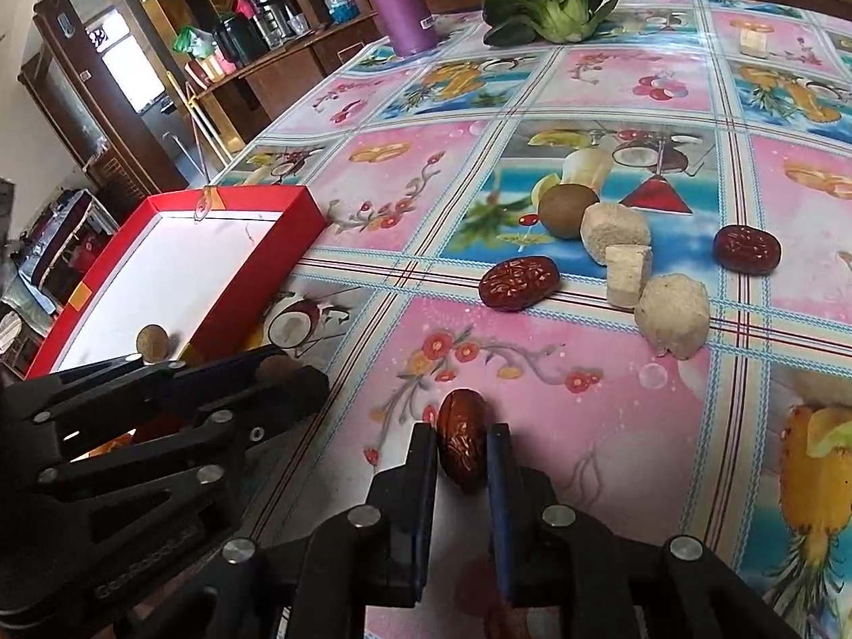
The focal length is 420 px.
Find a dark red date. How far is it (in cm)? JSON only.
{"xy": [460, 439], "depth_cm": 11.6}
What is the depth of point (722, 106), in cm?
20.2
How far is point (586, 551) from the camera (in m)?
0.067
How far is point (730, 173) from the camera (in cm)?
16.7
